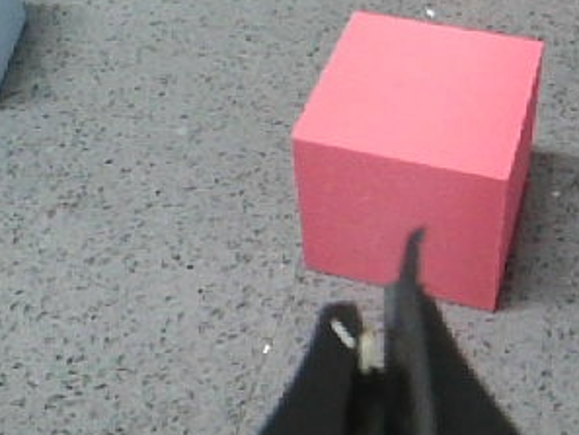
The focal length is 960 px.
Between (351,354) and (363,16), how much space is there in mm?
213

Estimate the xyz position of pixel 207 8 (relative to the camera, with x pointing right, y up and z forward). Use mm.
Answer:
(-35, 89, 407)

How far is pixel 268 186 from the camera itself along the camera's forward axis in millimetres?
336

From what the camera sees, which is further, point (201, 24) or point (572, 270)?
point (201, 24)

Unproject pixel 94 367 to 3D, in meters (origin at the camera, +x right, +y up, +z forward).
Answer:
(-0.057, -0.043, 0.295)

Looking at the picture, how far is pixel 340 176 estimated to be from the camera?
0.271 m

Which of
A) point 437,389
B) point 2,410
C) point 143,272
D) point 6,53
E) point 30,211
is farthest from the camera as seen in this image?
point 6,53

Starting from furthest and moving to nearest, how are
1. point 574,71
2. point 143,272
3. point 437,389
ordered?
1. point 574,71
2. point 143,272
3. point 437,389

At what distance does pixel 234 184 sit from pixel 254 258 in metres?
0.034

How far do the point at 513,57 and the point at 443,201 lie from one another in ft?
0.174

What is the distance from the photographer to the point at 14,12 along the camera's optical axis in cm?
39.5

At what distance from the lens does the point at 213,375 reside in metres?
0.289

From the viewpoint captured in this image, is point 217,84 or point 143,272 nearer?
point 143,272

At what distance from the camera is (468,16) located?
390mm

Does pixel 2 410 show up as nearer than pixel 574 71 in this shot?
Yes

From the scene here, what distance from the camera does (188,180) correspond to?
34.2 centimetres

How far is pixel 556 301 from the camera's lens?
29.5cm

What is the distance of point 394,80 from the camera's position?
0.277 m

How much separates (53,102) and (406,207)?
167mm

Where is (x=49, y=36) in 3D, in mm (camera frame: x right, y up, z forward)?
(-99, 75, 402)

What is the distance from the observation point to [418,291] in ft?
0.374

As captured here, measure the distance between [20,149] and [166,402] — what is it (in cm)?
12.4

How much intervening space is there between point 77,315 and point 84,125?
0.086 meters
